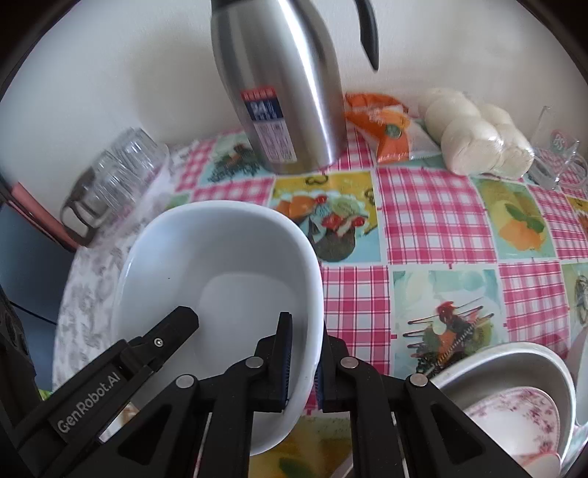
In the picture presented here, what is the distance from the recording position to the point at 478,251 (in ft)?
0.556

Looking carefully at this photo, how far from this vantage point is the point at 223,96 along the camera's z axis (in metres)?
0.306

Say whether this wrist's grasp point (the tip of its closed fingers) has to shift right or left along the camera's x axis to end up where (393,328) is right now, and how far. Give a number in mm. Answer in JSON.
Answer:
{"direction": "right", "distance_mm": 75}

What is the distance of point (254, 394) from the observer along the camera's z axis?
64 mm

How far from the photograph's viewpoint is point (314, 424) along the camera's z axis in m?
0.144

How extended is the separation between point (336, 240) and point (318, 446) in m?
0.183

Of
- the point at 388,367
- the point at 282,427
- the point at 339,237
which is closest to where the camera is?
the point at 282,427

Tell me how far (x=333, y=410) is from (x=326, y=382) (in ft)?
0.035

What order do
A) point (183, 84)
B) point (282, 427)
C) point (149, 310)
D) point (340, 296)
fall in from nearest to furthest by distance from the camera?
point (282, 427), point (149, 310), point (340, 296), point (183, 84)

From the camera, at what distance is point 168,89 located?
0.918 ft

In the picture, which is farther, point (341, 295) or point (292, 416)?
point (341, 295)

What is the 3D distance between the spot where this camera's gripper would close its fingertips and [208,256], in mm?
70

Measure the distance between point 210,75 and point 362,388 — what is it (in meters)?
0.440

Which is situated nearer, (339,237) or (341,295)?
(341,295)

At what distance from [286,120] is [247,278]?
157mm

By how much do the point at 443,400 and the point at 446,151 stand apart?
249 mm

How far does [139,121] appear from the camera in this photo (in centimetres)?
33.3

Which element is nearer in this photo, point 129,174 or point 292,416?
point 292,416

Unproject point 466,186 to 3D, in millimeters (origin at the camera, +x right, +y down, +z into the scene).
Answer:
(197, -85, 200)

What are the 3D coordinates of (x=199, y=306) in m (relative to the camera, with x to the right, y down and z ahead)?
(-0.072, 0.035, 0.152)

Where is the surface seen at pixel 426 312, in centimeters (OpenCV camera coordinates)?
(10.7, 4.4, 16.2)

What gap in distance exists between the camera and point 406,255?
18.7 cm

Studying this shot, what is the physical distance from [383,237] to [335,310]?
0.081 m

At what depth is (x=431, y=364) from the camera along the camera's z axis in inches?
5.68

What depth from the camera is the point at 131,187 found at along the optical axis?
30.1 centimetres

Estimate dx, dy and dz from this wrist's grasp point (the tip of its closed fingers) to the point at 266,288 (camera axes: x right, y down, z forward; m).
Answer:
(-0.021, -0.018, 0.016)

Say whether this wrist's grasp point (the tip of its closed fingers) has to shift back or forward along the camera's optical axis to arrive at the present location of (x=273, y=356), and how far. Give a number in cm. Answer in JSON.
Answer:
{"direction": "back", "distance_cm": 5.0}
